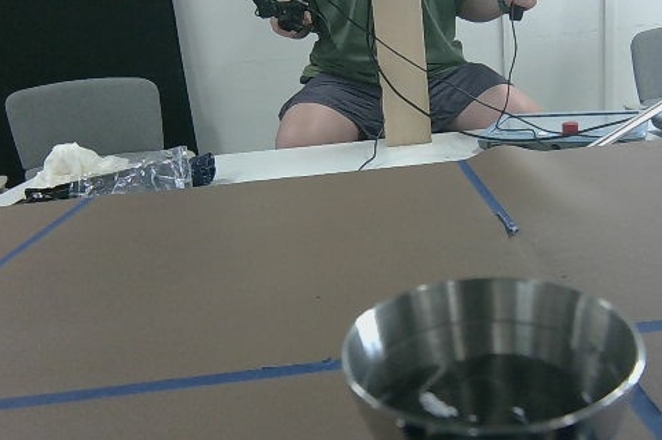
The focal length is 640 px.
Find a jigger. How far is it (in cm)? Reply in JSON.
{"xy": [490, 384], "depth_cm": 12.5}
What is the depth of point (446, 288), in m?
0.127
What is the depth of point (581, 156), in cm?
68.3
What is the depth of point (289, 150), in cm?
135.6
